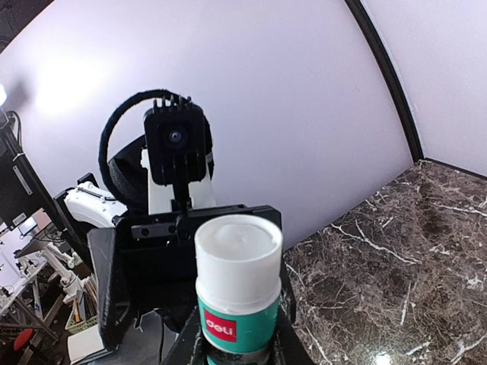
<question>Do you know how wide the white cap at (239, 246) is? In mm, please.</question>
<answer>21 millimetres</answer>
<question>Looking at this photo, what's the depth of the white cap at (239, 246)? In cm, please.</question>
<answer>6.1 centimetres</answer>
